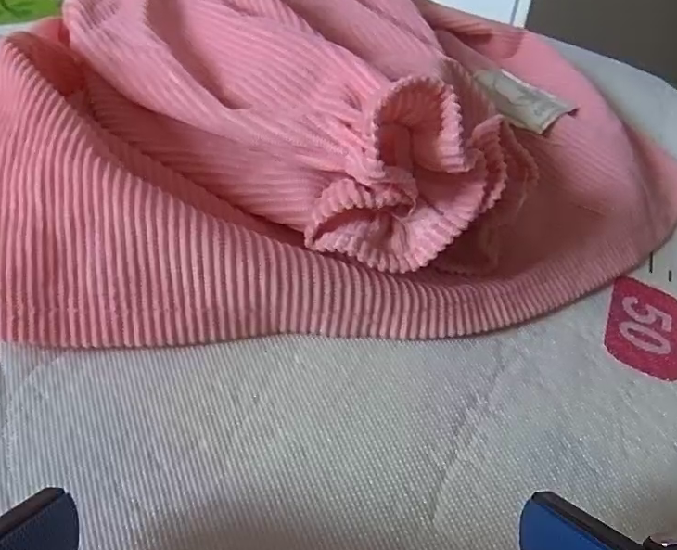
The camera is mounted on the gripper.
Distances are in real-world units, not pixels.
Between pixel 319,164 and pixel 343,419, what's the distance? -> The actual distance between pixel 319,164 and pixel 343,419 is close to 90mm.
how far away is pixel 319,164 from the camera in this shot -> Pixel 319,164 lies at roughly 241mm from the camera.
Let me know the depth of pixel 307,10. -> Measured from the camera, pixel 307,10 is 342mm away.
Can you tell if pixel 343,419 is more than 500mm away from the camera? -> No.
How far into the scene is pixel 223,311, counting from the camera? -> Relative to the camera, pixel 223,311 sits at a depth of 214mm.
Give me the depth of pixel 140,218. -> Pixel 140,218 sits 206mm from the camera.
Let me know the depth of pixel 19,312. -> Relative to the camera, pixel 19,312 sits at a depth of 197mm.
